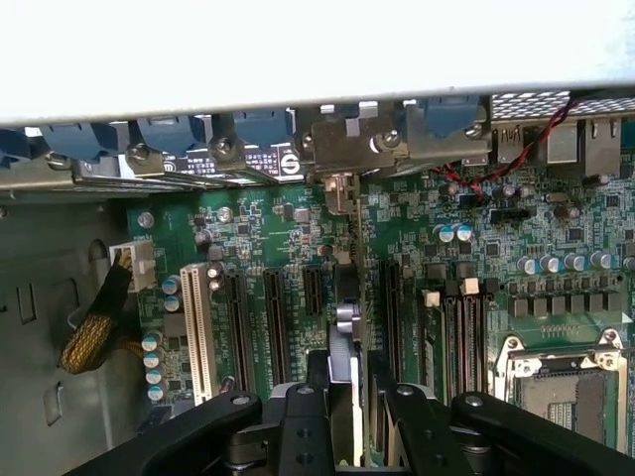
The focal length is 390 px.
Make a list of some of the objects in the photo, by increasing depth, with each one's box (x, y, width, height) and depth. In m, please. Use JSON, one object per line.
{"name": "blue plastic clip", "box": [233, 108, 60, 39], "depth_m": 0.082}
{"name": "blue plastic clip", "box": [136, 115, 69, 42], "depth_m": 0.083}
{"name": "blue plastic clip", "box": [418, 95, 61, 43], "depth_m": 0.083}
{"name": "blue plastic clip", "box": [41, 123, 79, 40], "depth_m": 0.083}
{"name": "white power connector", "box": [109, 240, 48, 53], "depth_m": 0.189}
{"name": "red black wire", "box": [431, 98, 148, 97], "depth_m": 0.192}
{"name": "white PCI slot", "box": [180, 263, 38, 143], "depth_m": 0.198}
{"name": "black PCIe slot", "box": [263, 269, 28, 117], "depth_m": 0.201}
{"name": "silver capacitor", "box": [433, 225, 21, 18], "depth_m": 0.203}
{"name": "black PCIe slot", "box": [225, 271, 30, 121], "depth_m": 0.203}
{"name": "black RAM slot", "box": [303, 265, 20, 50], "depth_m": 0.203}
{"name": "silver capacitor", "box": [517, 256, 20, 20], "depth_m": 0.204}
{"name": "silver capacitor", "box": [540, 255, 20, 19], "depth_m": 0.204}
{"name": "black PCIe slot", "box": [380, 260, 22, 122], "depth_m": 0.205}
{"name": "silver capacitor", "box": [589, 252, 23, 18], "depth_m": 0.205}
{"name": "silver capacitor", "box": [564, 253, 21, 19], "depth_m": 0.205}
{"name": "black PCIe slot", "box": [444, 297, 17, 105], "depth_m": 0.208}
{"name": "silver capacitor", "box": [623, 257, 12, 14], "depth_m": 0.211}
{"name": "green motherboard", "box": [128, 151, 507, 304], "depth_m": 0.213}

